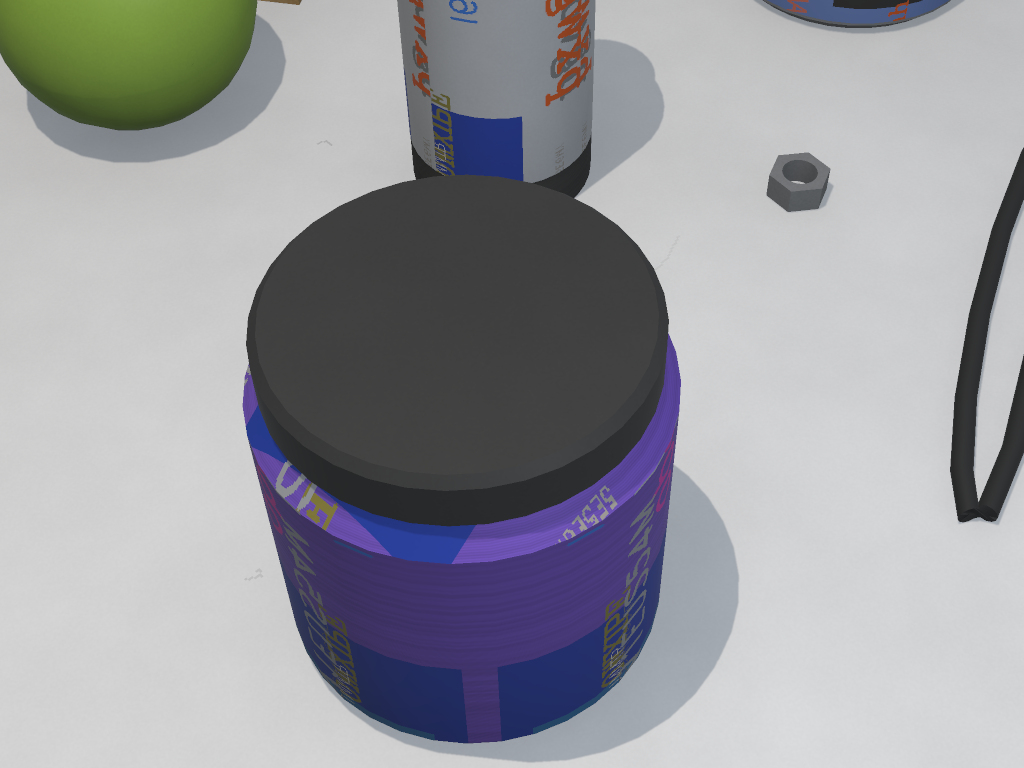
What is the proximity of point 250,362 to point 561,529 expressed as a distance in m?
0.066

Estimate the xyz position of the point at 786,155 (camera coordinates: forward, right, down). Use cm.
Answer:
(44.3, 8.2, -6.8)

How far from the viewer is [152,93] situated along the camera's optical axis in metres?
0.433

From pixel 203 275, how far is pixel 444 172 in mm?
76

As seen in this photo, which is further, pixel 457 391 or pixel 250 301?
pixel 250 301

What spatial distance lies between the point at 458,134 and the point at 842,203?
11.8cm

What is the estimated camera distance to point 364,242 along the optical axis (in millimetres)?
295

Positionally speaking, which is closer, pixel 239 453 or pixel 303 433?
pixel 303 433

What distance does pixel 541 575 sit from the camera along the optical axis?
279 millimetres

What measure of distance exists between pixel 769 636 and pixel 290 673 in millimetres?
113

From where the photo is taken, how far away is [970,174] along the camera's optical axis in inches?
17.66

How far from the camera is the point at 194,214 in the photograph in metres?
0.444

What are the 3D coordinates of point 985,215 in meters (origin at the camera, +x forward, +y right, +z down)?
(0.437, 0.140, -0.050)

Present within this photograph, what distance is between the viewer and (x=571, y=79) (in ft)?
1.340

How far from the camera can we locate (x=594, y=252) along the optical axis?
0.292m

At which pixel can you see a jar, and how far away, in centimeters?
(465, 451), 26.1 centimeters

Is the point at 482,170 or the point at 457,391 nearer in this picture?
the point at 457,391

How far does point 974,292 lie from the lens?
417 millimetres
